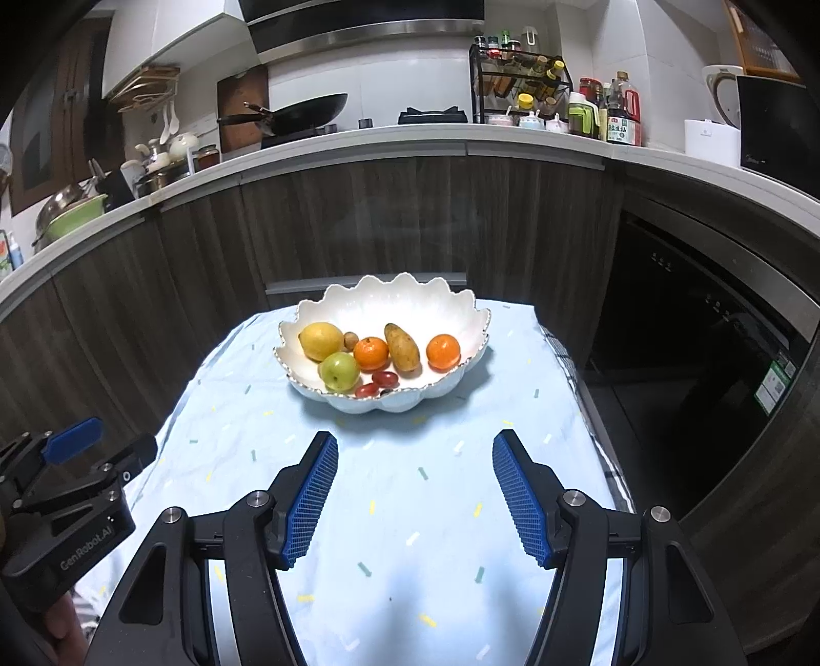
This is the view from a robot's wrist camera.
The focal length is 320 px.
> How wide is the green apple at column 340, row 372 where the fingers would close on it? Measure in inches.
1.8 in.
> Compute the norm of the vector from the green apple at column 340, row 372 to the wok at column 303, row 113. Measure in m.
0.861 m.
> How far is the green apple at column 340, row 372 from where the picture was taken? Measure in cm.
36.5 cm.
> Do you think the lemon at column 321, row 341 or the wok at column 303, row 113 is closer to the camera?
The lemon.
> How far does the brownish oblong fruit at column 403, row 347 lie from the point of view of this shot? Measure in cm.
38.4 cm.
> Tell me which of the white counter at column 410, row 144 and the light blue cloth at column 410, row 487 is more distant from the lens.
The white counter.
